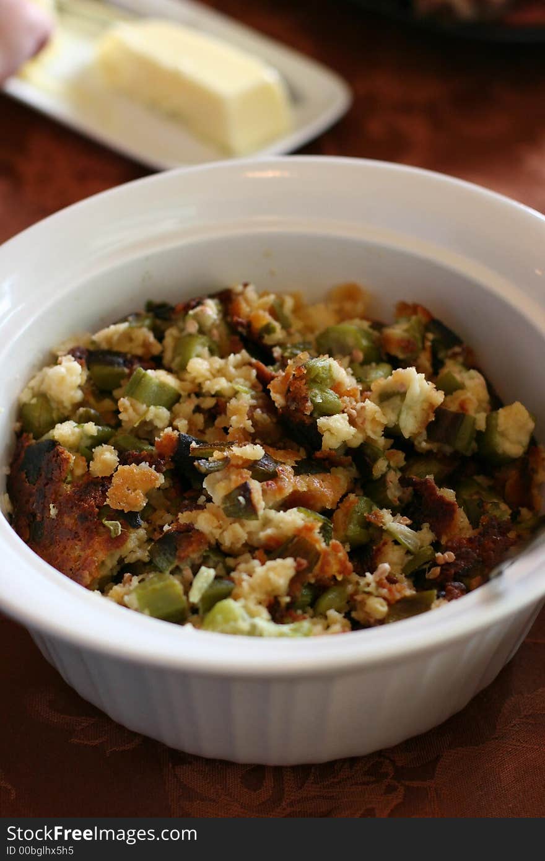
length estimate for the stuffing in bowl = 6.7 inches
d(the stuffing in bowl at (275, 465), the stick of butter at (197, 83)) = 11.2 inches
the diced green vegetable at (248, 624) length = 1.2 inches
